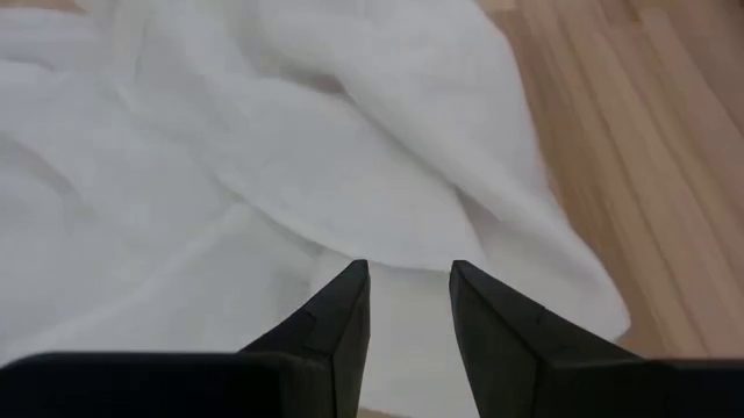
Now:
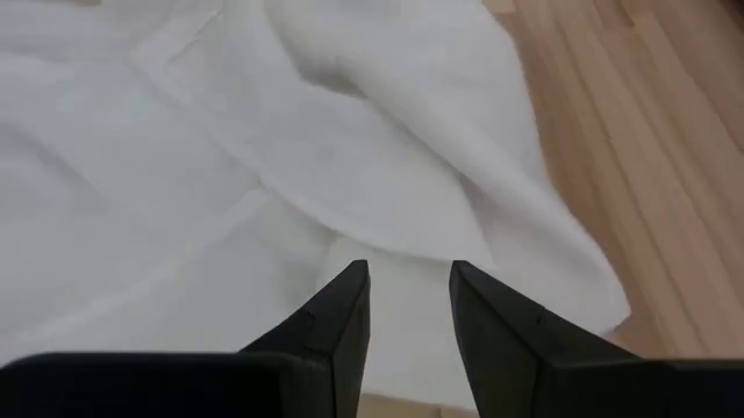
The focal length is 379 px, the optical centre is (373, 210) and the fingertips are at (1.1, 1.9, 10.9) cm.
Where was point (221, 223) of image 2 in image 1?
[204, 240]
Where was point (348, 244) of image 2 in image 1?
[330, 260]
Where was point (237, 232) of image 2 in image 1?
[220, 249]
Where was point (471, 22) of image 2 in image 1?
[463, 26]
